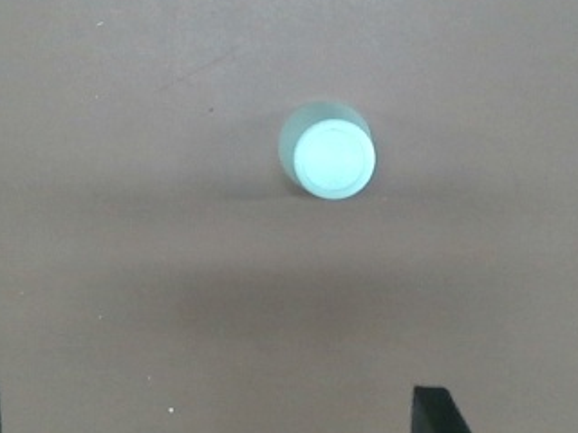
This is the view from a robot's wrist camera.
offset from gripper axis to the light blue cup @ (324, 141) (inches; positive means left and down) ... -2.3, -1.1
